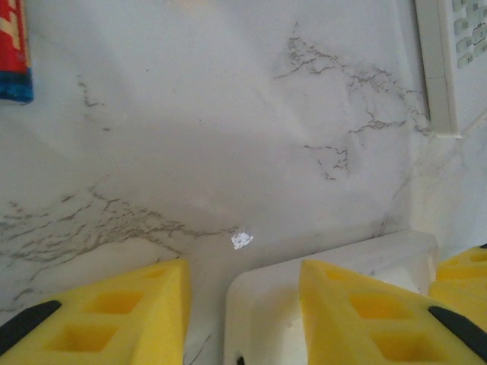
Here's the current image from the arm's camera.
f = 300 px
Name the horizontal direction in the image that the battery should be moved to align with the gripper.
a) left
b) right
b)
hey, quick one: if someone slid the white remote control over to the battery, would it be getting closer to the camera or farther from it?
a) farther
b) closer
b)
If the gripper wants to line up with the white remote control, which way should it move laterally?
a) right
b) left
a)
